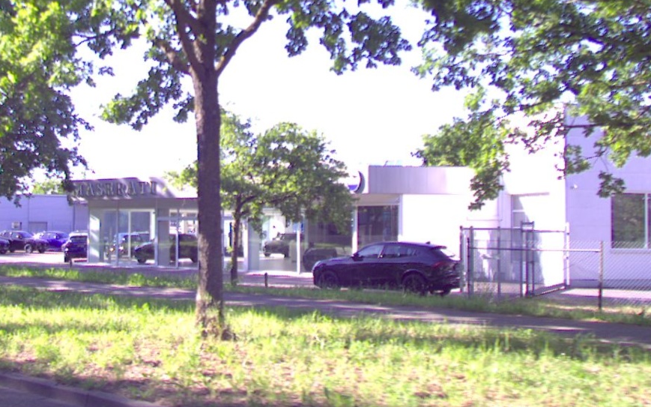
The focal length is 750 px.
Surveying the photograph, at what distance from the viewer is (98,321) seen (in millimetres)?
10721

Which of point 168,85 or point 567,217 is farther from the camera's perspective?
point 567,217

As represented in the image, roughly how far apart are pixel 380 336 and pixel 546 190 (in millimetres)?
21047

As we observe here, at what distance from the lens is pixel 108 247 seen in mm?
40247

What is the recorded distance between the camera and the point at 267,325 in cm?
1035

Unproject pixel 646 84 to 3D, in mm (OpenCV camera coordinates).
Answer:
(5980, -2201, 15414)

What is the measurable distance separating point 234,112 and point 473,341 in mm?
10643

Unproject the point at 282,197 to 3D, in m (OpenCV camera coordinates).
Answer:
(-1.07, -0.14, 18.01)

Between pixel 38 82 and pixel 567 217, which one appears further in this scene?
pixel 567 217

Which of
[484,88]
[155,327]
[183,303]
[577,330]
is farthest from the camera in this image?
[484,88]

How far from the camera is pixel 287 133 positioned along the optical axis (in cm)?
1840

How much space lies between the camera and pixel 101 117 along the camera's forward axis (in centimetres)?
1123

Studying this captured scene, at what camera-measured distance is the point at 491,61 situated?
50.3ft

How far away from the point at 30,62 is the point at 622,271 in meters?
24.6

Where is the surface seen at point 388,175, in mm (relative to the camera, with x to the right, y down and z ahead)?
(2419, -1103, 30953)

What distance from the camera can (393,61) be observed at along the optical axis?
41.8ft

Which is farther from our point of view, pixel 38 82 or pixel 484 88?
pixel 484 88

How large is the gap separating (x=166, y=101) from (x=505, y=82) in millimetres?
7358

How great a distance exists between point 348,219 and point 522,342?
8.78 meters

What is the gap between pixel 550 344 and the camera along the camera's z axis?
9.08 metres

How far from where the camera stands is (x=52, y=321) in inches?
421

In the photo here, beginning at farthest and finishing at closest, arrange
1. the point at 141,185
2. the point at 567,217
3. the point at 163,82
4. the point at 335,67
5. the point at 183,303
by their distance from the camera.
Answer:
the point at 141,185, the point at 567,217, the point at 183,303, the point at 335,67, the point at 163,82

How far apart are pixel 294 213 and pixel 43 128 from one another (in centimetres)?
1084
